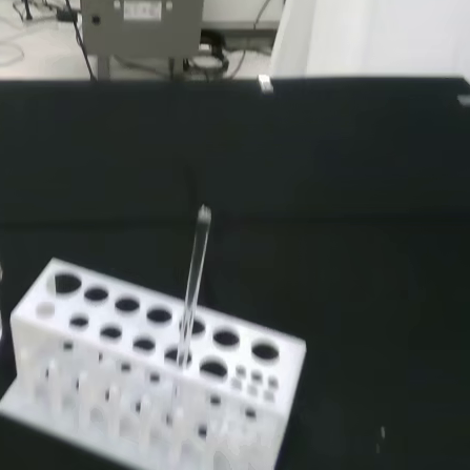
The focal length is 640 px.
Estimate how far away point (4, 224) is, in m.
0.738
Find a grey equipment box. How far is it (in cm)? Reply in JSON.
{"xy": [142, 9], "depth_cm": 238.7}
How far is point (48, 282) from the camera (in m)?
0.557
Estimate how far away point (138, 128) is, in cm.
90.3
